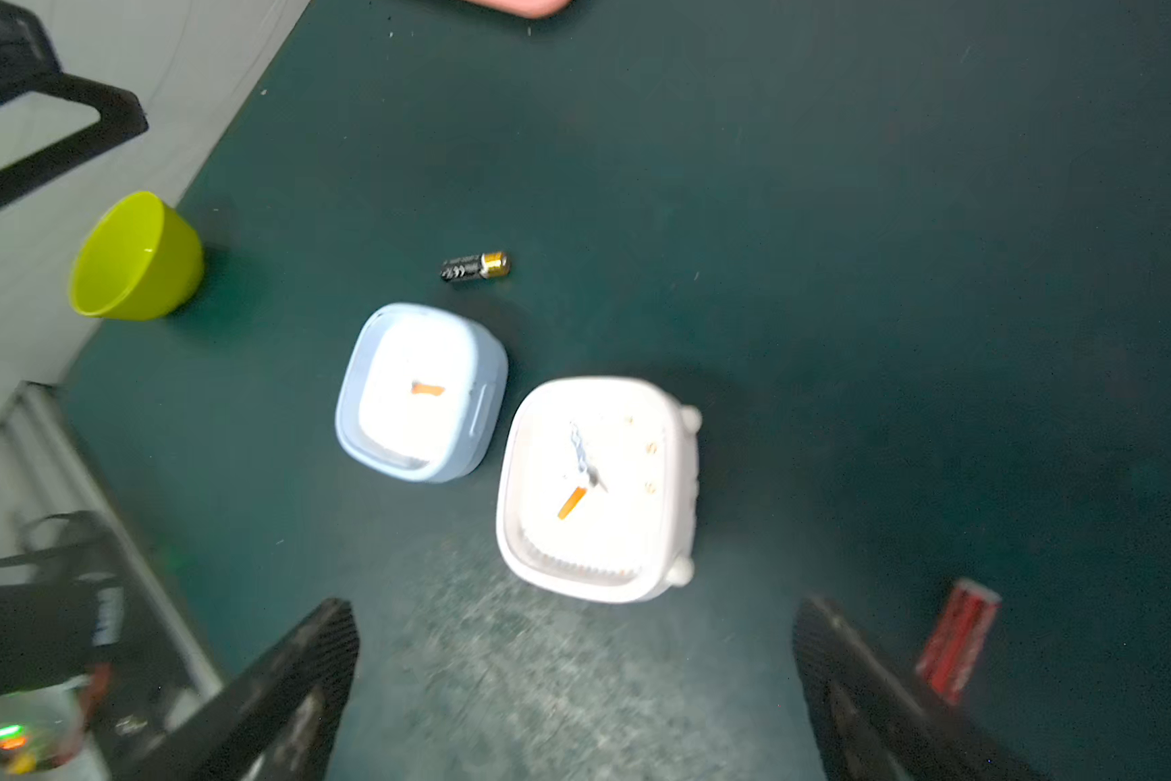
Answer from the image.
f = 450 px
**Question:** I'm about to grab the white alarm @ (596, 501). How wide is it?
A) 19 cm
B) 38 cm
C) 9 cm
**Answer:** C)

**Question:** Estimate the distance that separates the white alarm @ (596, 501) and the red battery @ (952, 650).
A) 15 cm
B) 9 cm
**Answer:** A)

